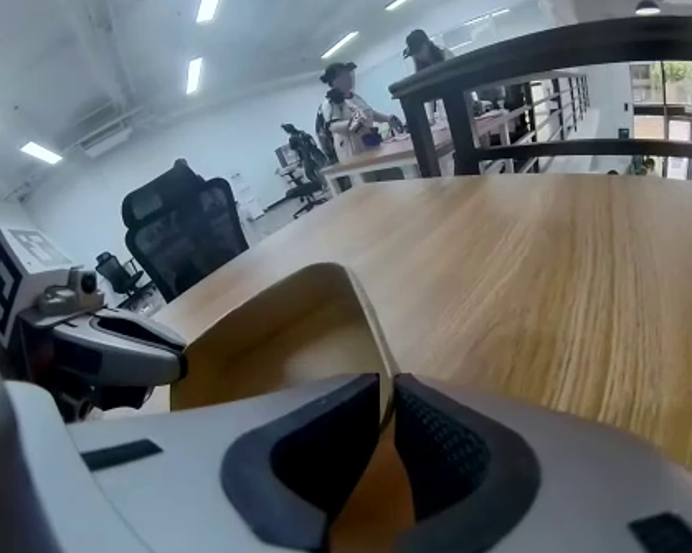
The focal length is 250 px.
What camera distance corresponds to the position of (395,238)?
381mm

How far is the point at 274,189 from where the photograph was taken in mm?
5578

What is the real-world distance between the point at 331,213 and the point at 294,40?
586.7cm

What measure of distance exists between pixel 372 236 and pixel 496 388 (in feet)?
1.048

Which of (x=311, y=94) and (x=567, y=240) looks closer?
(x=567, y=240)

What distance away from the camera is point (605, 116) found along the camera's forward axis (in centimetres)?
335.4

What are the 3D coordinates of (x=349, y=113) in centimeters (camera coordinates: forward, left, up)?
(178.2, 1.0, 131.8)

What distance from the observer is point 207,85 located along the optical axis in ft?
13.662

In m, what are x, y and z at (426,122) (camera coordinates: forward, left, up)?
(0.640, -0.233, 0.464)

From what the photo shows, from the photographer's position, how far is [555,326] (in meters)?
0.151

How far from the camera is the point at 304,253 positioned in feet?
1.586

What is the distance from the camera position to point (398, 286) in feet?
0.921

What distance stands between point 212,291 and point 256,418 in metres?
0.524

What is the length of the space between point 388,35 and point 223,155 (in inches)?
171.28

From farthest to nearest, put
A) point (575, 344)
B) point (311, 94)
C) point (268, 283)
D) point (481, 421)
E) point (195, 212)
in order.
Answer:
1. point (311, 94)
2. point (195, 212)
3. point (268, 283)
4. point (575, 344)
5. point (481, 421)

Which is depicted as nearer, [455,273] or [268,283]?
[455,273]

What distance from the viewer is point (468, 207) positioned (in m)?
0.366

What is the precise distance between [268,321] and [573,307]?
24.1cm

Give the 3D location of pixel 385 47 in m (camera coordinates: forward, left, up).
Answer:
(4.016, -0.659, 4.881)

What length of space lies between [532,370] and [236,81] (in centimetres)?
658.8

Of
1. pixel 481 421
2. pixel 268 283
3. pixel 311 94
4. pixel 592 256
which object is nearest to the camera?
pixel 481 421

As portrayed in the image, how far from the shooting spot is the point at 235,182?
16.840 feet

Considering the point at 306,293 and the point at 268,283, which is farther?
the point at 268,283
